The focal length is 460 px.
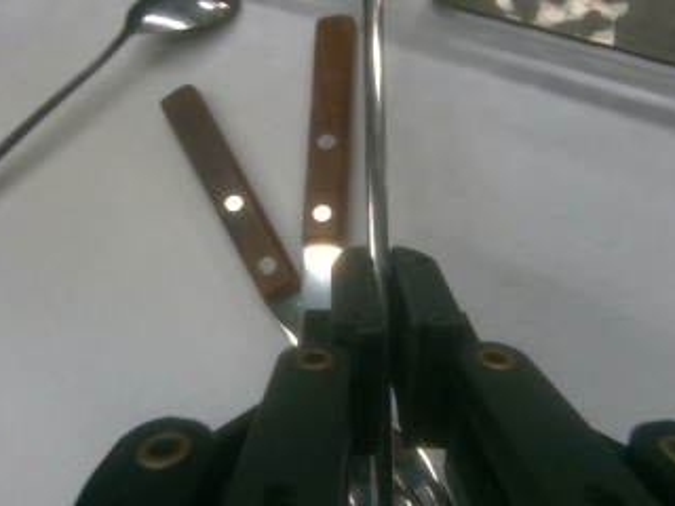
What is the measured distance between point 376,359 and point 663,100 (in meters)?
0.146

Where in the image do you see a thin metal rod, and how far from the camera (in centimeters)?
(376, 127), 16.1 centimeters

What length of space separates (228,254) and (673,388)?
13.8cm

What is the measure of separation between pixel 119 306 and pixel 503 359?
135mm

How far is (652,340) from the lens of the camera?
0.417ft

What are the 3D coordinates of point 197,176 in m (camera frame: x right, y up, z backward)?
(-0.050, 0.028, -0.165)

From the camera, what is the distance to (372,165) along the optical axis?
15.6 cm

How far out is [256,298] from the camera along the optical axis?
152mm

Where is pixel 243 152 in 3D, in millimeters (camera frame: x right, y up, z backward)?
(-36, 38, -174)

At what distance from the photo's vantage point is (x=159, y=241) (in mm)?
166

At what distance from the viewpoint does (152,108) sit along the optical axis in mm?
191

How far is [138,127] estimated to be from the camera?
0.188 meters

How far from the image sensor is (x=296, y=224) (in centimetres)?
15.9

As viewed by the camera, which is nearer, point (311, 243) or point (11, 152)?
point (311, 243)

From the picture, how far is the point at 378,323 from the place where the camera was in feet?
0.254

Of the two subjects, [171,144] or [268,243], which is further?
[171,144]

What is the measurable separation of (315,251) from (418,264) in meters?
0.057

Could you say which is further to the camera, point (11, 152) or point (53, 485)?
point (11, 152)
